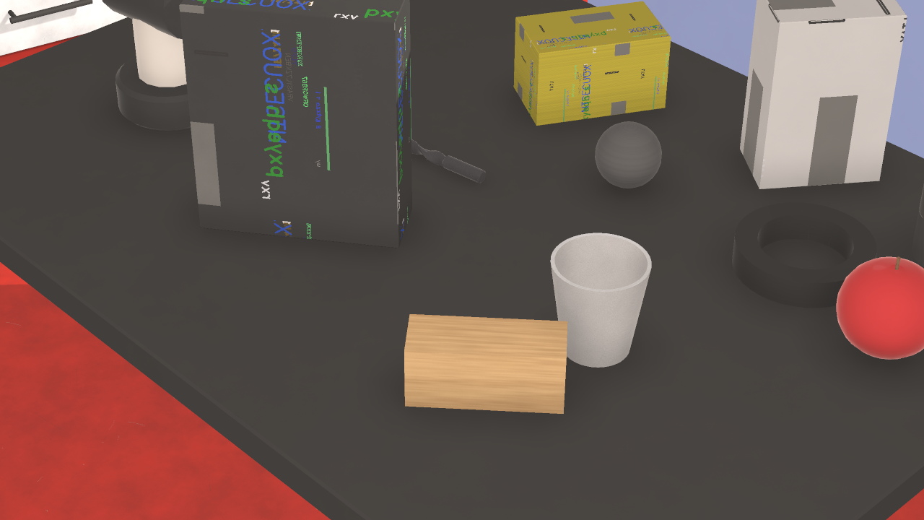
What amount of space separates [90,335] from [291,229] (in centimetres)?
105.1

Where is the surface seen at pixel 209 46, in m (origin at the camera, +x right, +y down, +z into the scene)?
(-0.194, -0.164, 1.384)

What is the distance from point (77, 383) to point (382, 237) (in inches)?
40.26

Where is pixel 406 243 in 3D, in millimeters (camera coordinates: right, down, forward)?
(-45, -14, 1472)

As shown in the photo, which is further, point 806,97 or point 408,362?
point 806,97

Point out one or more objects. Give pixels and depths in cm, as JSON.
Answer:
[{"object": "cup", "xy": [597, 310], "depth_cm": 130.1}, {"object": "block", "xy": [485, 363], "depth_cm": 127.7}]

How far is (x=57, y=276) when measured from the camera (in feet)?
4.698

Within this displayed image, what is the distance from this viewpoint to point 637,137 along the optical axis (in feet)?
4.941

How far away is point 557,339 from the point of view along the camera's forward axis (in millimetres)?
1288

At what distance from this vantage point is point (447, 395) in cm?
129.7

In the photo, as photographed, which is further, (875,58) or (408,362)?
(875,58)

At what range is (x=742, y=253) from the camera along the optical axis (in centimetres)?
142.2

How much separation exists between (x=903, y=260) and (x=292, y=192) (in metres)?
0.481

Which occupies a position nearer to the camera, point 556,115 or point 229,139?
point 229,139

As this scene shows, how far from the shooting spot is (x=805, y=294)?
1397mm

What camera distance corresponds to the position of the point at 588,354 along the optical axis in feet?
4.379

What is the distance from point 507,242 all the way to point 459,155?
13.8 centimetres

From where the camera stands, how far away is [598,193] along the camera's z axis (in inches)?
60.40
